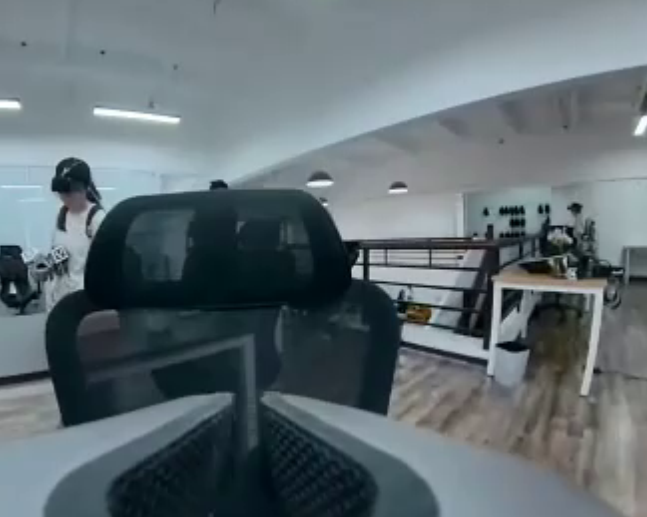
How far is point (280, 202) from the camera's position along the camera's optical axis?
16.35 inches

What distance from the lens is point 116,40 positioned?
2.728m

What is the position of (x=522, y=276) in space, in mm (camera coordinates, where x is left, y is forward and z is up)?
(-1563, 2277, -147)

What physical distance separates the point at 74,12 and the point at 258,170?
3363mm

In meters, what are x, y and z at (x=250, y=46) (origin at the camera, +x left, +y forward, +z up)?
(0.873, 3.530, 2.928)

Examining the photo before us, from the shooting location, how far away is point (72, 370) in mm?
318

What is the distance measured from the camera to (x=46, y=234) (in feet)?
11.106

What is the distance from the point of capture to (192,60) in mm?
3608

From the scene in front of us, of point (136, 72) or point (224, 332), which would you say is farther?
point (136, 72)

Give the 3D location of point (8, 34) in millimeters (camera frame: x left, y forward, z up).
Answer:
(3585, 1795, 2765)

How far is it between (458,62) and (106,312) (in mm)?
3207

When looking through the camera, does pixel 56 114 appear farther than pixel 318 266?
Yes

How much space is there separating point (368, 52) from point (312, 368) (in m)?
3.631

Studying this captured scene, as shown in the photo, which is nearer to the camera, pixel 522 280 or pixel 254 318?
pixel 254 318

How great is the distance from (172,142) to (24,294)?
11.979 ft

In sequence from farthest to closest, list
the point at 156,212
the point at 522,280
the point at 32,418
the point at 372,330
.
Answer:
the point at 522,280 → the point at 32,418 → the point at 372,330 → the point at 156,212

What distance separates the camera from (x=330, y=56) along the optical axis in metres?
3.385

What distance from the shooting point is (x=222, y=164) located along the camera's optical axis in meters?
5.348

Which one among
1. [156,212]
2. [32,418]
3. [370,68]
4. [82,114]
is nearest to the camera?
[156,212]

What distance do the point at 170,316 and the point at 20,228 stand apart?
506.7 centimetres

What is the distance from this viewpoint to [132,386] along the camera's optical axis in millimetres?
346

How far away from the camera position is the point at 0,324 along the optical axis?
32.14 inches

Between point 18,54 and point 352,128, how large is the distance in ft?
14.676
